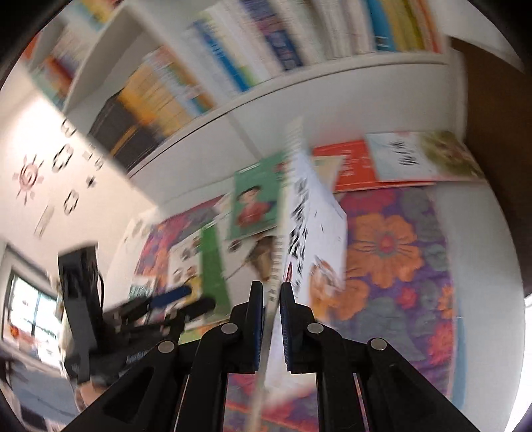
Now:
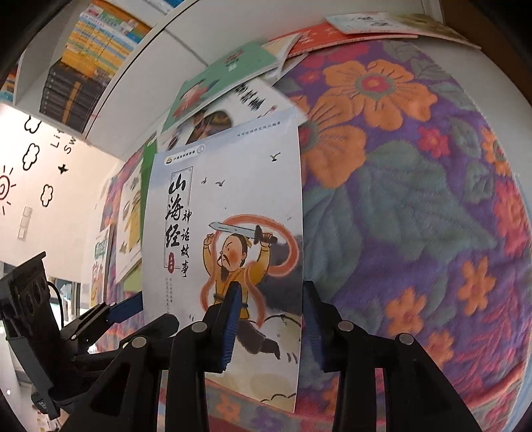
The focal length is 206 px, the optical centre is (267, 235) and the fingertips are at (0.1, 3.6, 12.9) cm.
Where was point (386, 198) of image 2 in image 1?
[369, 331]
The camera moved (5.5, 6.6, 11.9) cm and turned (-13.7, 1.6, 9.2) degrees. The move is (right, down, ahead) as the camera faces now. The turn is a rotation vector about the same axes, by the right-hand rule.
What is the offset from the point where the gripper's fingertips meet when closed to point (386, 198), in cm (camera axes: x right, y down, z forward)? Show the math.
In image 1: (369, 331)
Lens distortion: too large to triangulate
Depth ≈ 11.2 cm
Right of the camera ≈ 7.4 cm
Down from the camera ≈ -2.3 cm
From the fingertips = (right, down, depth) - fingertips = (7.4, -2.3, 11.2) - (0.1, 3.6, 12.9) = (7.3, -5.9, -1.7) cm
Between the fingers? no
